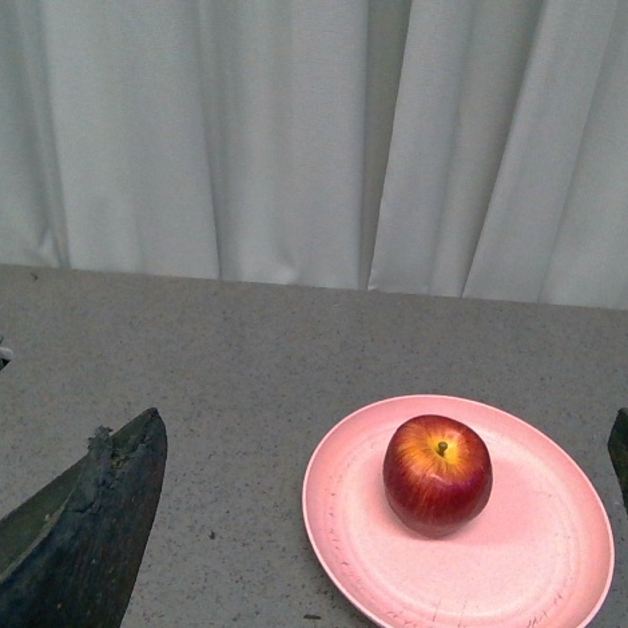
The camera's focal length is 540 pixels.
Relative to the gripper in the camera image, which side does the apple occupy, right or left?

Right

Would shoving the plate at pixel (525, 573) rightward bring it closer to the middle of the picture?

No

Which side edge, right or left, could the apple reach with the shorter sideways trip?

Right

